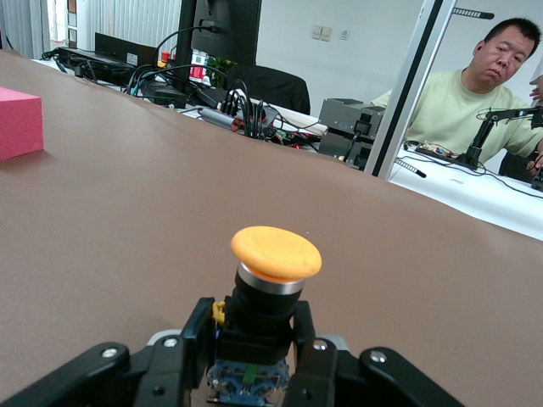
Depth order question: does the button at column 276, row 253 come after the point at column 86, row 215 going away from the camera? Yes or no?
No
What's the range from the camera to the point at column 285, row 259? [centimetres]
Around 12.2 centimetres.
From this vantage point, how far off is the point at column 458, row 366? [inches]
I'd estimate 8.3 inches.
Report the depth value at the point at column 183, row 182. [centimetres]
Roughly 38.5 centimetres.
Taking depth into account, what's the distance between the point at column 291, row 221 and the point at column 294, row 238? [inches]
I get 8.5 inches.
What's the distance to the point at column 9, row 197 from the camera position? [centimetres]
It's about 27.3 centimetres away.
